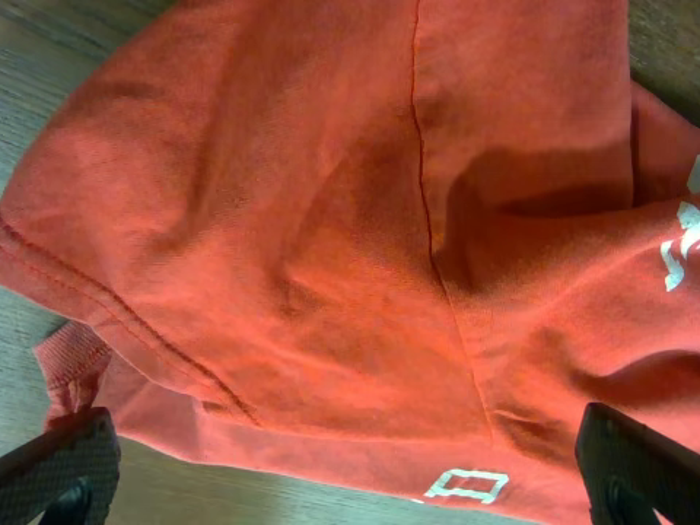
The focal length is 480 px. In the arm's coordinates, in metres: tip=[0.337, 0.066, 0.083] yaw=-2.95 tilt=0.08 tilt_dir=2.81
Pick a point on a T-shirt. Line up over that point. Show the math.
T-shirt: at (387, 239)
Spot straight below the gripper: (335, 266)
Error right in the image ≈ 0.017 m
Error up in the image ≈ 0.009 m
Image right, in the arm's axes = (cos(yaw), sin(yaw)) = (cos(-2.95), sin(-2.95)) = (-0.982, -0.190)
Image up, in the arm's axes = (-sin(yaw), cos(yaw)) = (0.190, -0.982)
Move = error right · image right + error up · image up = 0.017 · (-0.982, -0.190) + 0.009 · (0.190, -0.982) = (-0.015, -0.012) m
Target = tip + move = (0.337, 0.066) + (-0.015, -0.012) = (0.322, 0.054) m
Distance to move = √((-0.015)² + (-0.012)²) = 0.019 m
Already lined up (within 0.02 m)? 0.019 < 0.02, so yes
